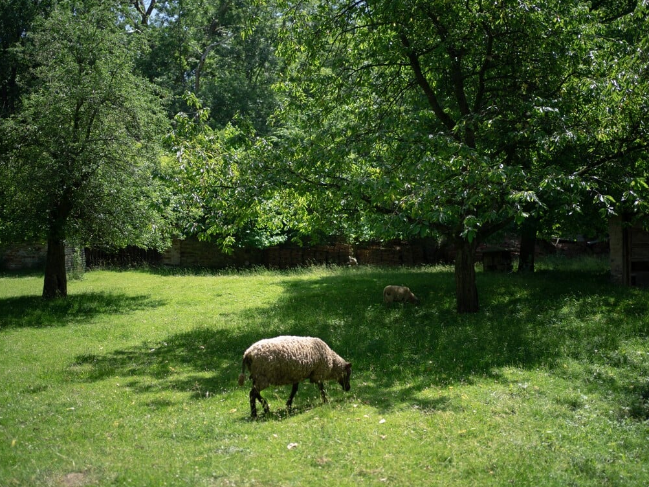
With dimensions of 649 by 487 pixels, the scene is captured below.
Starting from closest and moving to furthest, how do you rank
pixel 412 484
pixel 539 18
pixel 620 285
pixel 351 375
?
pixel 412 484 → pixel 351 375 → pixel 539 18 → pixel 620 285

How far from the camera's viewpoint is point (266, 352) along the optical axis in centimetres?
820

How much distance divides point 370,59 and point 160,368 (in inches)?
370

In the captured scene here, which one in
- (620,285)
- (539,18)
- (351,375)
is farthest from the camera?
(620,285)

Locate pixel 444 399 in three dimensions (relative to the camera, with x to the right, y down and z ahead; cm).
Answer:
(182, 236, 915)

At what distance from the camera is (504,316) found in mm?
14822

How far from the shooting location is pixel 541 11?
1305 cm

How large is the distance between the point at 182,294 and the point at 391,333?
9938 millimetres

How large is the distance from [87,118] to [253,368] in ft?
44.9

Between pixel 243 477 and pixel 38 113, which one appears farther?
pixel 38 113

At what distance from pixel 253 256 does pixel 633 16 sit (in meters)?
21.7

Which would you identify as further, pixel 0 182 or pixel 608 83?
pixel 0 182

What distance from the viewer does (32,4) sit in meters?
35.5

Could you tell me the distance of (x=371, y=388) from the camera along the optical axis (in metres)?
10.0

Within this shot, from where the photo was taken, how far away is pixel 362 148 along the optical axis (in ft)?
44.2

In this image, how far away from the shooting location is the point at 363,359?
12.0m

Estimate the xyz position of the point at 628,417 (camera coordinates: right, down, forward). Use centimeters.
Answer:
(408, 233, 806)

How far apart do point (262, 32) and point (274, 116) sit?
88.8 feet

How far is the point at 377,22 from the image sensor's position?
47.4 ft

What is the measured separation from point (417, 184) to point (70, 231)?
39.3ft

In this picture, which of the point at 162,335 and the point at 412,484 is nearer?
the point at 412,484

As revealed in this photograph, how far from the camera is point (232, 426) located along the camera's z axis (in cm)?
791

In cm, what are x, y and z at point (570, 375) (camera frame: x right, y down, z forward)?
(417, 224, 1019)
